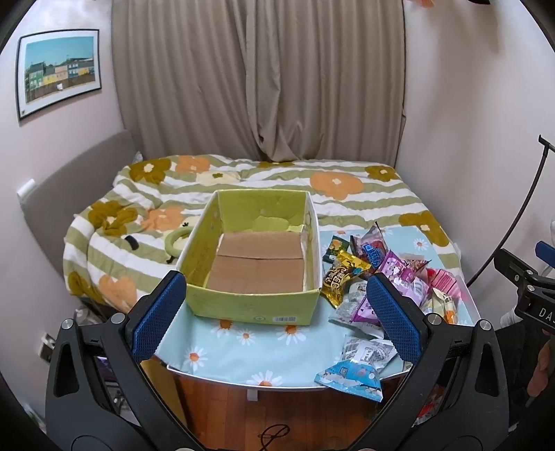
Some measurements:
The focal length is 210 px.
Prompt: Estimate the true distance between the surface at (320, 382) and the flowered striped bed @ (278, 180).
[A] 0.63 m
[B] 1.86 m
[C] 0.37 m
[D] 1.08 m
Response: D

Prompt: For this photo, is the green cardboard box @ (252, 305) or the surface at (139, 109) closer to the camera?
[A] the surface at (139, 109)
[B] the green cardboard box @ (252, 305)
Response: B

Prompt: What's the camera's distance to the flowered striped bed @ (278, 180)?
[A] 1.25 m
[B] 0.67 m
Response: A

Prompt: How far into the scene is the surface at (153, 153), counting from the camera?
[A] 0.87 m
[B] 1.34 m
Response: B

Prompt: What distance is the surface at (357, 222) from the camera at?
[A] 0.22 m
[B] 0.45 m
[C] 0.94 m
Response: C

